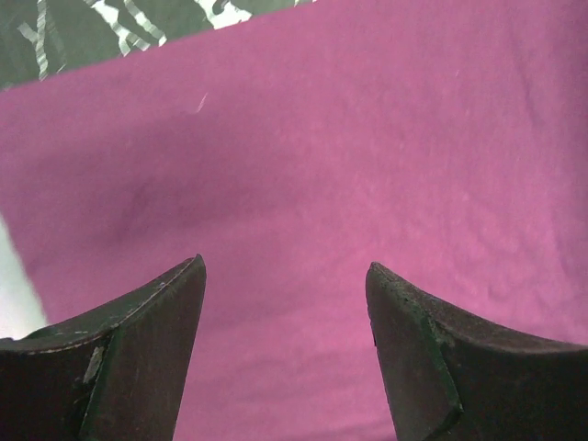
distance from fingertips to the large purple cloth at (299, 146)?
1. 3.9 in
2. 1.8 in
3. 8.3 in
4. 17.7 in
1
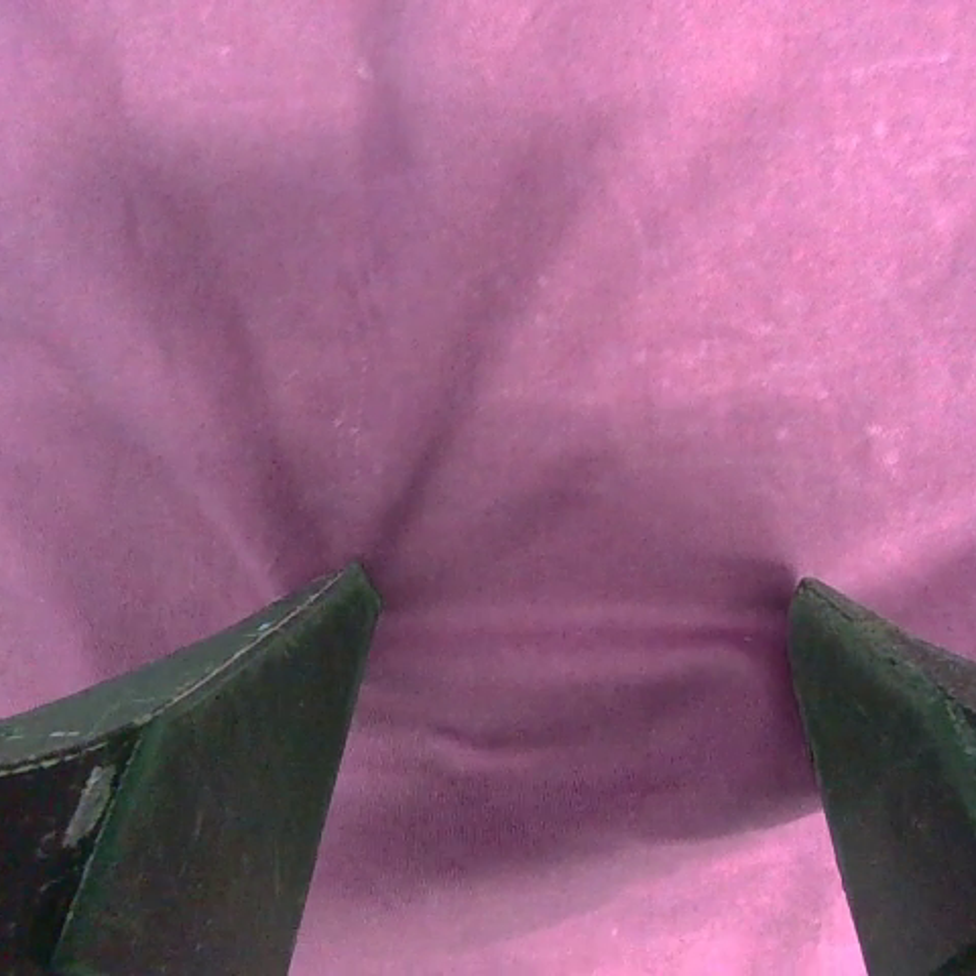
distance from fingertips to the large purple cloth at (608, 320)?
1. 2.0 in
2. 6.6 in
3. 3.6 in
1
